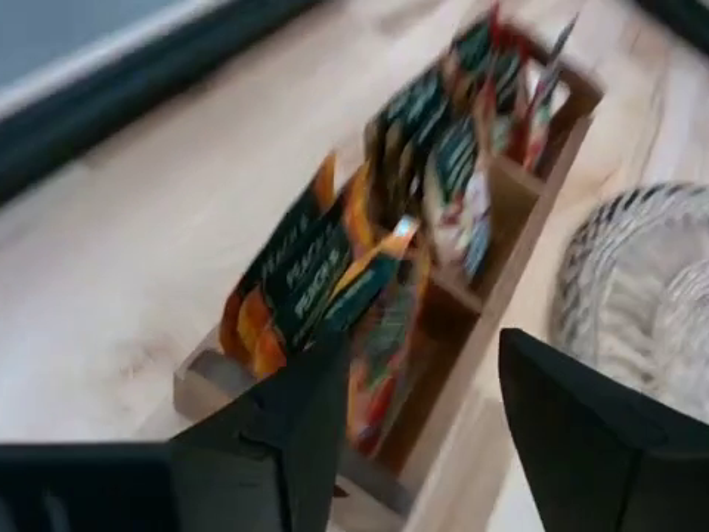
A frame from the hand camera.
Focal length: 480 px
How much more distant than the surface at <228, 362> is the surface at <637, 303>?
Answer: ~0.141 metres.
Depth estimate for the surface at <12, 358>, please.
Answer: ~0.158 metres.
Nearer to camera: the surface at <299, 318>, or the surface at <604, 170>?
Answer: The surface at <299, 318>.
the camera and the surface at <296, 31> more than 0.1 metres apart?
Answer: Yes.
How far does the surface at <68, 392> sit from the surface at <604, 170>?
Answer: ~0.329 metres.
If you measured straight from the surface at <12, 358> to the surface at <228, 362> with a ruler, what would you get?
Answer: ~0.083 metres.
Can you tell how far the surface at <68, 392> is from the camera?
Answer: ~0.159 metres.
